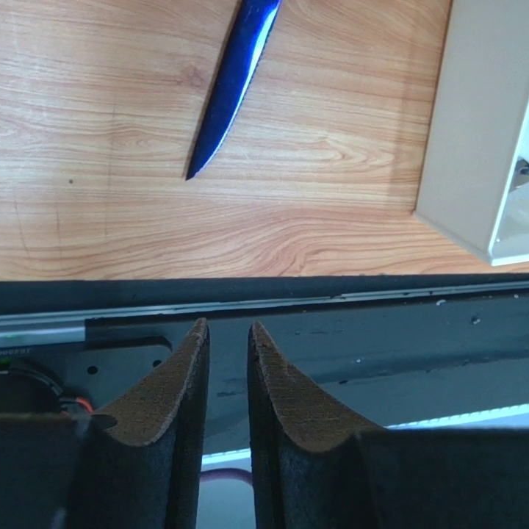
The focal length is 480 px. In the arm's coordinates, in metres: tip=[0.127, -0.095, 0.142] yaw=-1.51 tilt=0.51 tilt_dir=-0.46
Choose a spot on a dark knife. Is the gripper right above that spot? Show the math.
Dark knife: pixel (248, 42)
Spot straight below the gripper: (164, 201)
Error right in the picture ≈ 0.047 m
Error up in the picture ≈ 0.082 m
Picture right, in the arm's axes = (cos(yaw), sin(yaw)) = (cos(-1.51), sin(-1.51)) = (0.061, -0.998)
Picture up, in the arm's axes = (-sin(yaw), cos(yaw)) = (0.998, 0.061)
Move = error right · picture right + error up · picture up = 0.047 · (0.061, -0.998) + 0.082 · (0.998, 0.061) = (0.085, -0.042) m
Target = tip + move = (0.127, -0.095) + (0.085, -0.042) = (0.212, -0.137) m
Distance to move = √(0.085² + (-0.042)²) = 0.095 m
Lined up (within 0.02 m)? 0.095 ≥ 0.02, so no
